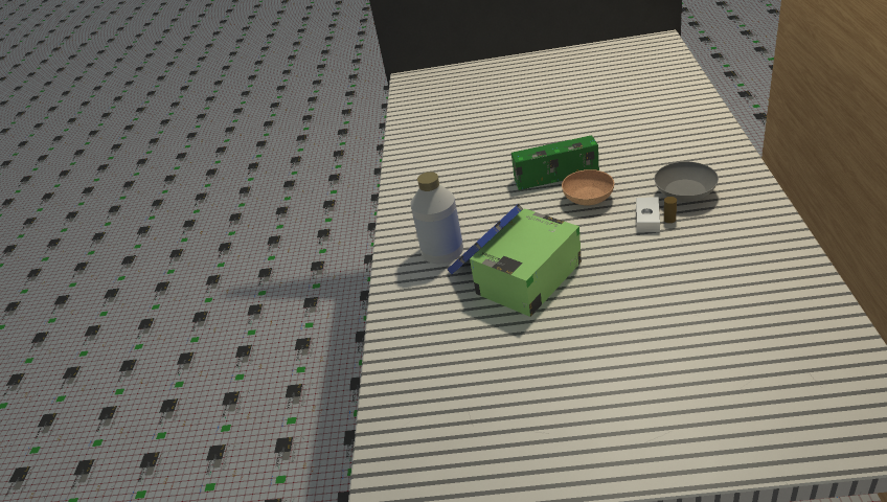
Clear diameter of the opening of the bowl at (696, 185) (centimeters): 9.1
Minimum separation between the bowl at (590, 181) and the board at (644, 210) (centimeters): 3.7
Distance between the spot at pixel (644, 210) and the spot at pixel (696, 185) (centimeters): 10.6
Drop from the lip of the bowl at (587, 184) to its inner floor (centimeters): 2.2
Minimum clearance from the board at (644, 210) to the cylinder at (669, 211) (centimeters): 0.6
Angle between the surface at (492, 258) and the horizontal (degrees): 0
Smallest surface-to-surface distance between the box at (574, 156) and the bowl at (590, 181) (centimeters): 2.3
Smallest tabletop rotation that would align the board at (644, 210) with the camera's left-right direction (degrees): 79
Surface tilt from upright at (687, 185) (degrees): 90
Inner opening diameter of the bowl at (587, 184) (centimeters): 7.7
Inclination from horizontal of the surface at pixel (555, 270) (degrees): 90
